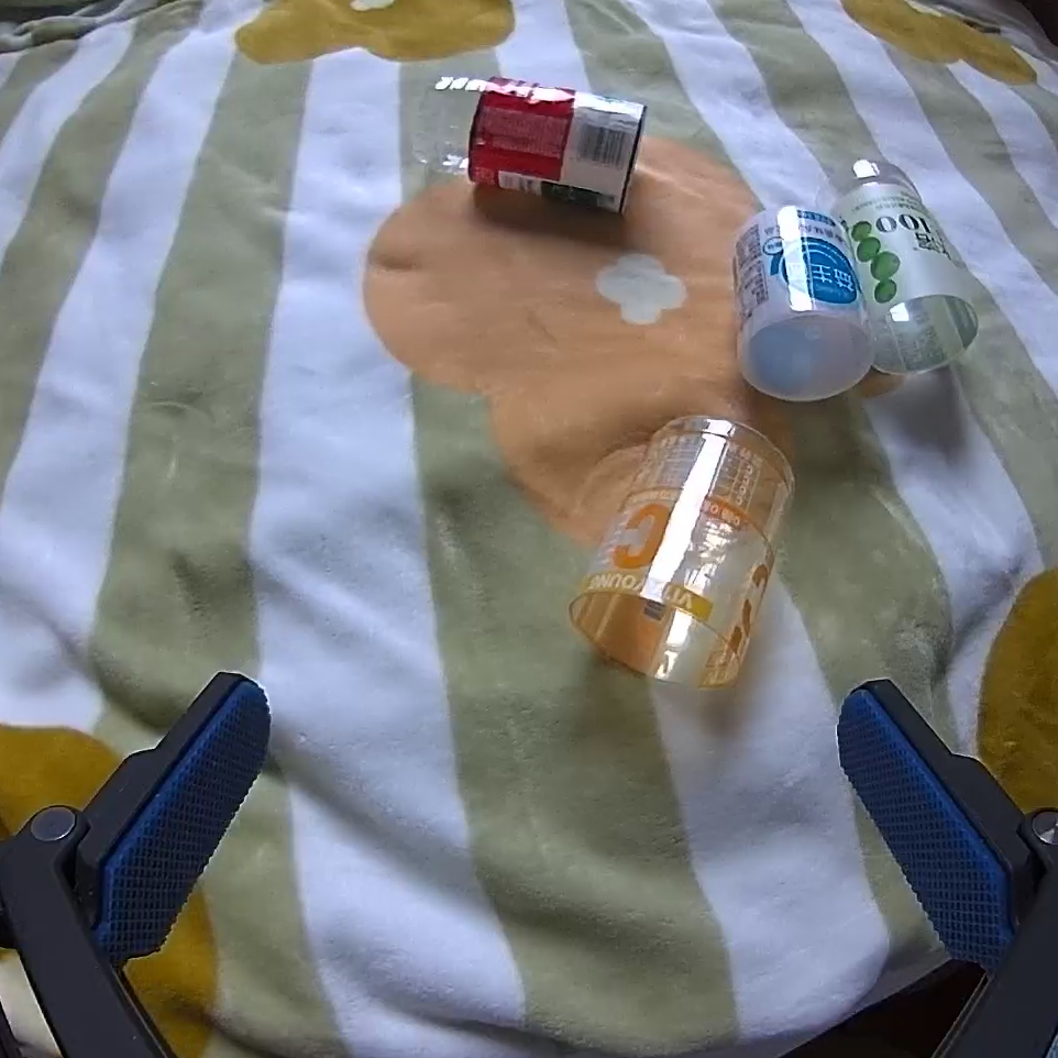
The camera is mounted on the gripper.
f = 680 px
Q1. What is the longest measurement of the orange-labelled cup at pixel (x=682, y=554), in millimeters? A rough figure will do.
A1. The span of the orange-labelled cup at pixel (x=682, y=554) along its longest direction is 96 mm.

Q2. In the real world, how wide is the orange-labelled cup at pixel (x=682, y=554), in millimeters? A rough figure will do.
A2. The width across the orange-labelled cup at pixel (x=682, y=554) works out to 56 mm.

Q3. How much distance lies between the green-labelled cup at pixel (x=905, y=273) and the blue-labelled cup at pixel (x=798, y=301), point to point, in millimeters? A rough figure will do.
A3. From the green-labelled cup at pixel (x=905, y=273) to the blue-labelled cup at pixel (x=798, y=301) it is 72 mm.

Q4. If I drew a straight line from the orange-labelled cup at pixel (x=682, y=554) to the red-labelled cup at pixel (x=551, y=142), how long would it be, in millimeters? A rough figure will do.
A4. The Euclidean distance from the orange-labelled cup at pixel (x=682, y=554) to the red-labelled cup at pixel (x=551, y=142) measures 242 mm.

